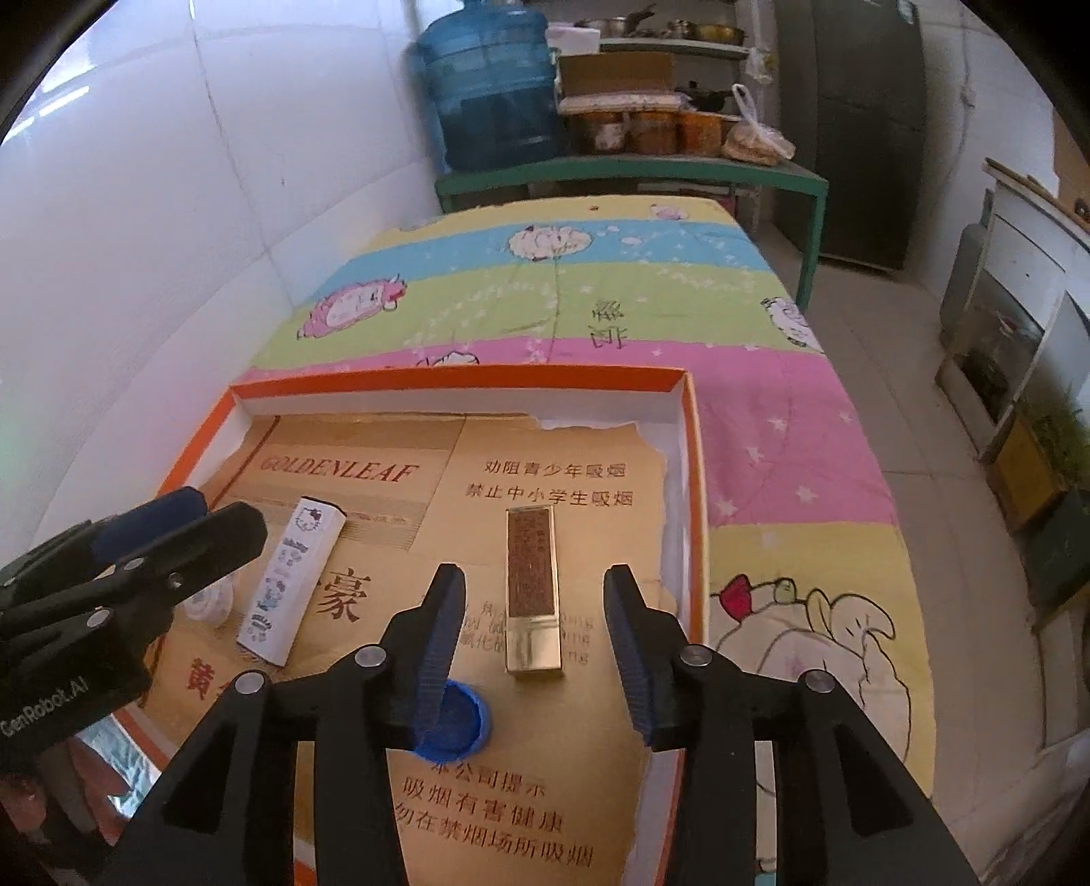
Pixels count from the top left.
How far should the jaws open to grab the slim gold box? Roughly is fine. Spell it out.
two centimetres

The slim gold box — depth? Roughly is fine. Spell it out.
thirteen centimetres

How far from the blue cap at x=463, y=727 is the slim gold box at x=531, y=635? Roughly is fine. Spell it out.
four centimetres

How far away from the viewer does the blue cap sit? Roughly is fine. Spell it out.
twelve centimetres

